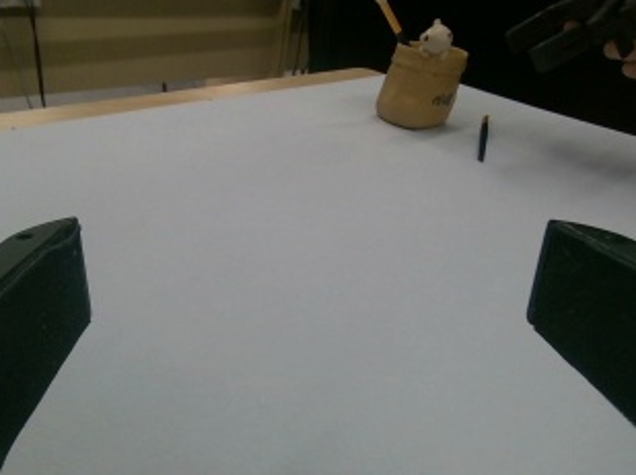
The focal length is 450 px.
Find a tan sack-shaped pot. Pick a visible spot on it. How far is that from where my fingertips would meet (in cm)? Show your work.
Where the fingertips would meet: pixel (301, 253), depth: about 11.2 cm
Tan sack-shaped pot: pixel (420, 85), depth: about 44.7 cm
Ahead = object depth - fingertip depth = 44.7 - 11.2 = 33.5 cm
Right of the fingertips: about 15.2 cm
Down from the fingertips: about -15.0 cm
Straight-line distance = sqrt(ahead^2 + right^2 + down^2) = sqrt(33.5^2 + 15.2^2 + (-15.0)^2) = 39.7 cm
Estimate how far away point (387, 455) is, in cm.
16.3
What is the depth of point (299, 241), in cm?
27.5
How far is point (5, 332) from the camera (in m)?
0.06
